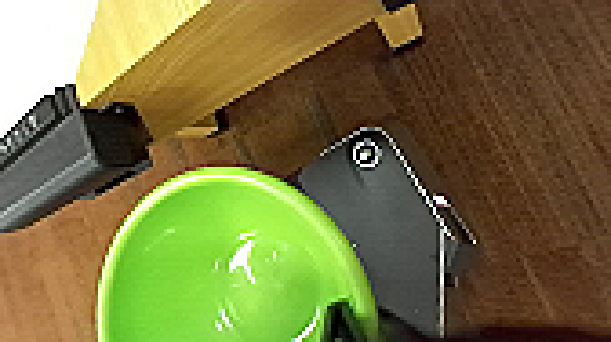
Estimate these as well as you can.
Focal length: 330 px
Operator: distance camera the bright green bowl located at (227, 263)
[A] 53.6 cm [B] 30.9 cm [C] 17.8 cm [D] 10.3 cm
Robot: C
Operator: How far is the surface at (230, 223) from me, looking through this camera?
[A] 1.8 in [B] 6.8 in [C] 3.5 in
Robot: B
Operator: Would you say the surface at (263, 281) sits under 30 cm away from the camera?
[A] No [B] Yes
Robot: B
